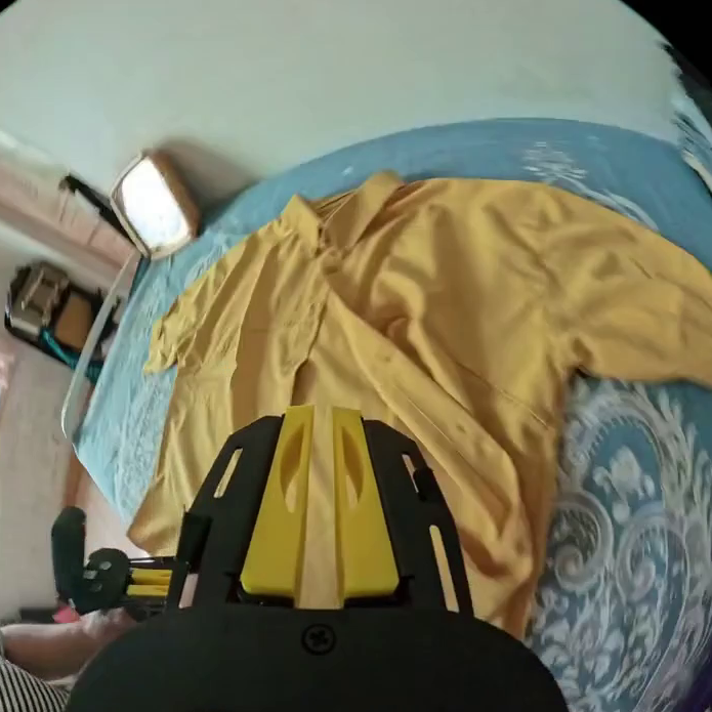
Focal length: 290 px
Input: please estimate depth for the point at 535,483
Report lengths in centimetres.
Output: Approximately 23.7cm.
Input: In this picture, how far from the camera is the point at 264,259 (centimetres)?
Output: Approximately 59.3cm.
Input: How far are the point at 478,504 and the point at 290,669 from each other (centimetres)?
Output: Approximately 28.2cm.
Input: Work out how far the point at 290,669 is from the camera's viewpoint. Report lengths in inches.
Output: Approximately 1.1in.
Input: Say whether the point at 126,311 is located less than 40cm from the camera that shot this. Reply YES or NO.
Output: NO.
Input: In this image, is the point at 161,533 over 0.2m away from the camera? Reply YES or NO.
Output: YES.
